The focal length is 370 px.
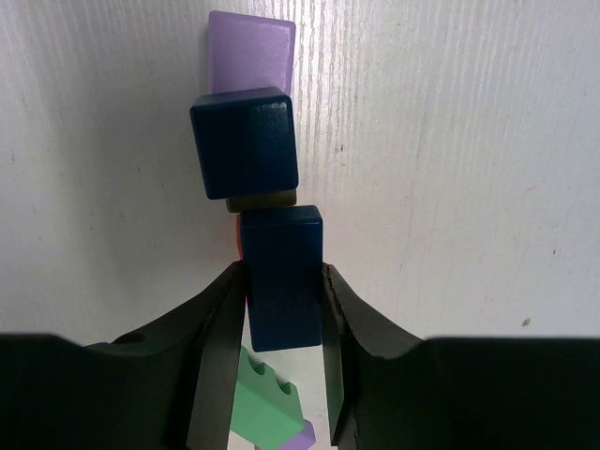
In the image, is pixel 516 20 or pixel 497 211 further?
pixel 497 211

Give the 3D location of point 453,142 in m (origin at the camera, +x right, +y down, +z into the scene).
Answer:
(0.078, -0.045, 0.185)

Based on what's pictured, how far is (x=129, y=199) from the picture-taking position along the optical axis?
0.17m

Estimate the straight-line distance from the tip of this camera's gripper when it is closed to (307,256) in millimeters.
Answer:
18

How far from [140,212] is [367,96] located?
0.12 m

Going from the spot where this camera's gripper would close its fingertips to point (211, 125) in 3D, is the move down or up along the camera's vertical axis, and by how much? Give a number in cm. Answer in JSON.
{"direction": "up", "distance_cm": 4.7}

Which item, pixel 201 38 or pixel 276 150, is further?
pixel 201 38

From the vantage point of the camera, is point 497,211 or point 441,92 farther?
point 497,211

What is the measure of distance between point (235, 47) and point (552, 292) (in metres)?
0.25

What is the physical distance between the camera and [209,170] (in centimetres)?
11.2

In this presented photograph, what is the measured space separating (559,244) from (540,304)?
4.6cm

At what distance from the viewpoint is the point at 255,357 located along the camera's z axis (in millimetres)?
224

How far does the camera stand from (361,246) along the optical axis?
203 mm

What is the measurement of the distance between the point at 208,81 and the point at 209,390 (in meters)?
0.10

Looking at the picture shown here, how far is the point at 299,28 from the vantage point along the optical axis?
5.98 inches

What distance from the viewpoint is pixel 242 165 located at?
11.3 cm

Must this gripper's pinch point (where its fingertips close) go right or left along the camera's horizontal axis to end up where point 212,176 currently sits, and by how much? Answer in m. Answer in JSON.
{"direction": "left", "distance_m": 0.021}

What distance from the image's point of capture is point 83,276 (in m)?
0.18

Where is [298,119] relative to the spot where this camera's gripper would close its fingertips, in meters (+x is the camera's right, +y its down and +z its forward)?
(0.006, -0.067, 0.019)

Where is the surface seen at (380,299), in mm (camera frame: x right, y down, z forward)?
(48, 41, 221)

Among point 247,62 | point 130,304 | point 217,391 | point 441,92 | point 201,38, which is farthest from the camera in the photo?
point 130,304

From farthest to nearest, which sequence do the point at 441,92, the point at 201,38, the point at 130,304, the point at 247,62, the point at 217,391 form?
the point at 130,304 → the point at 441,92 → the point at 201,38 → the point at 247,62 → the point at 217,391

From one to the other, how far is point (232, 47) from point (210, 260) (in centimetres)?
10.5

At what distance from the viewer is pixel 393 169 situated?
7.33 inches

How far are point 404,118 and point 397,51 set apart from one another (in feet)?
0.10

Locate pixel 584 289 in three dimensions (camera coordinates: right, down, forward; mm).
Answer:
(194, 40, 247)

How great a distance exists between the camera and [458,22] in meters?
0.16
